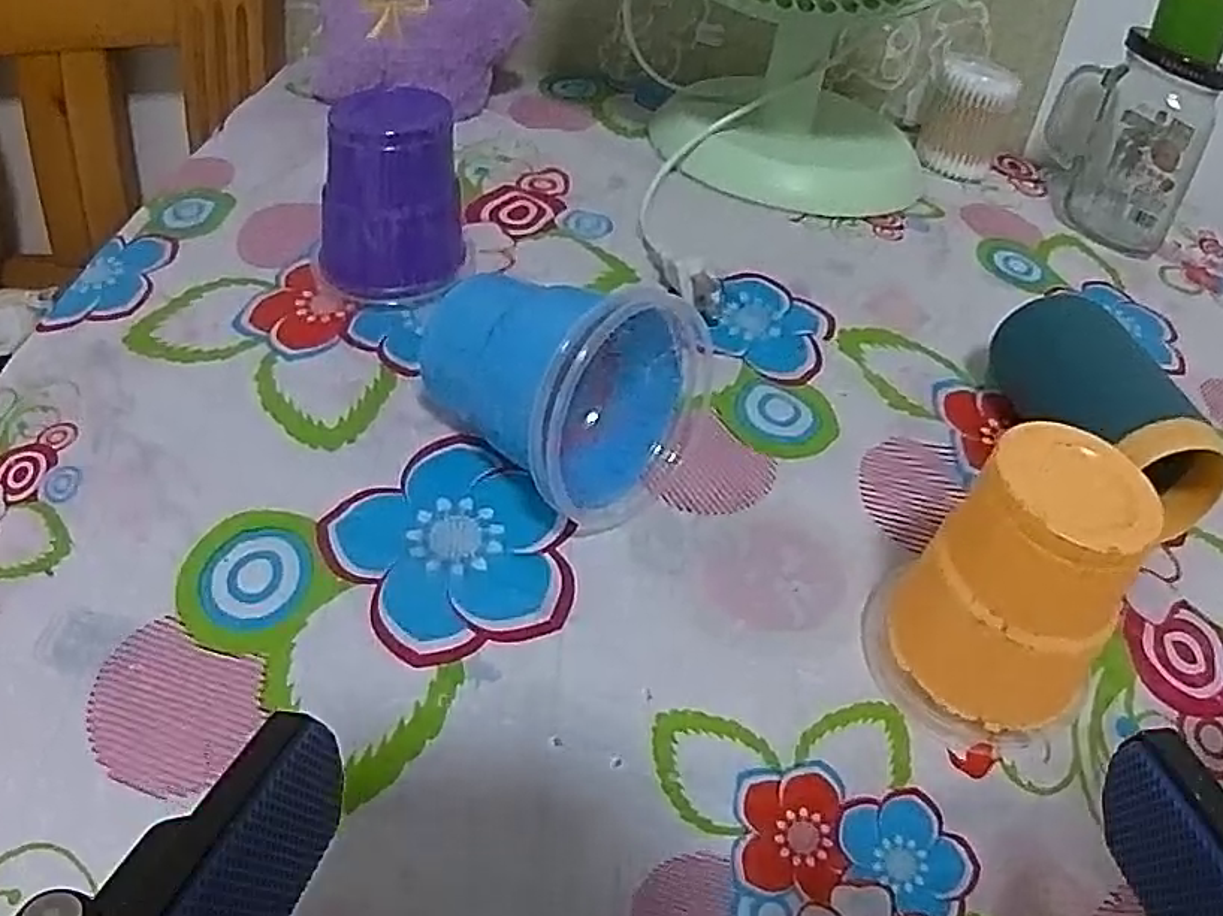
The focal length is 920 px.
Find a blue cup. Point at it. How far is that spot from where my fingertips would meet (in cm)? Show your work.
Where the fingertips would meet: at (713, 696), depth ≈ 13.1 cm
Blue cup: at (564, 378), depth ≈ 26.7 cm
Forward = object depth - fingertip depth = 26.7 - 13.1 = 13.6 cm
Right of the fingertips ≈ -4.4 cm
Down from the fingertips ≈ -5.8 cm
Straight-line distance = sqrt(forward^2 + right^2 + down^2) = sqrt(13.6^2 + (-4.4)^2 + (-5.8)^2) = 15.4 cm
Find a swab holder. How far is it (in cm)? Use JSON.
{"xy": [966, 120], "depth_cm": 56.6}
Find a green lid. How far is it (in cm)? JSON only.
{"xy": [1195, 18], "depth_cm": 46.2}
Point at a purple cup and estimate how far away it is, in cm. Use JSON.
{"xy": [387, 192], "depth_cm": 34.2}
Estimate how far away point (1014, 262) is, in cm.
51.0
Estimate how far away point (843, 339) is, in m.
0.414
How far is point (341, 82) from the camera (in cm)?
50.6
